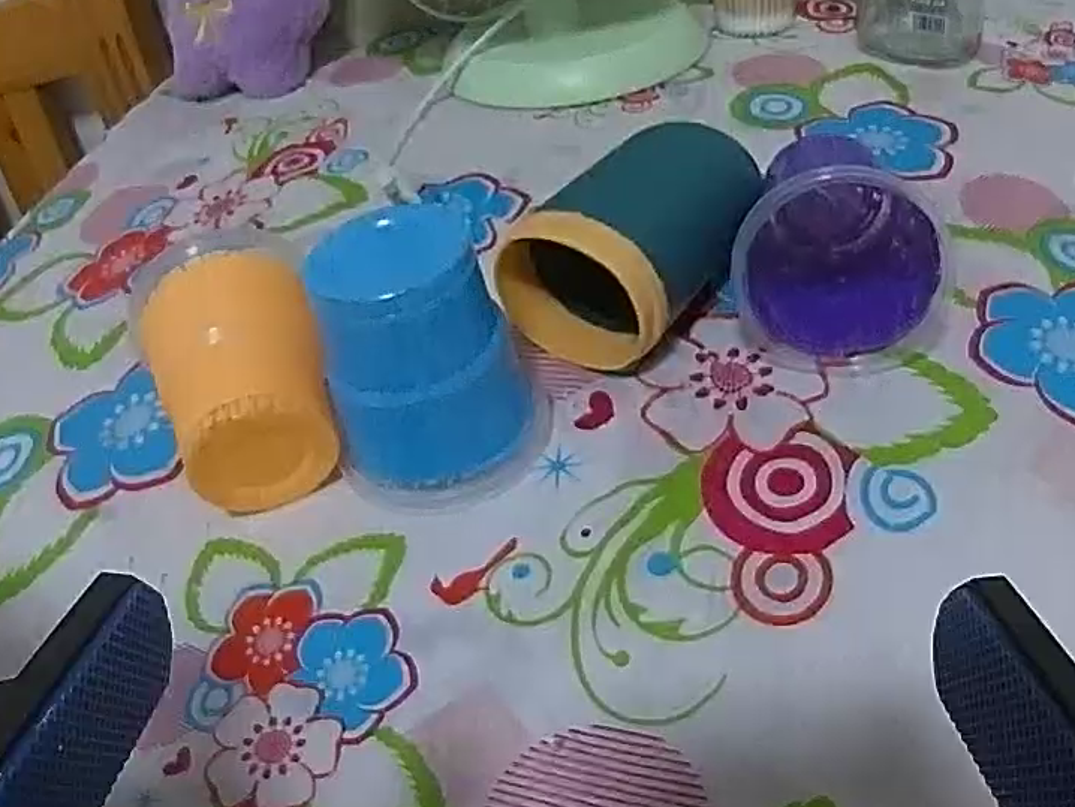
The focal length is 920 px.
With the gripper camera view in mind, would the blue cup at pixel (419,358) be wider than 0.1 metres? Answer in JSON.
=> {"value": false}
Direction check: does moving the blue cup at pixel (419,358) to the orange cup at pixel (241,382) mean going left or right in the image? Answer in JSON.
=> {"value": "left"}
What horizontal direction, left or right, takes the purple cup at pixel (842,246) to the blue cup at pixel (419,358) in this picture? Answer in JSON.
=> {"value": "left"}
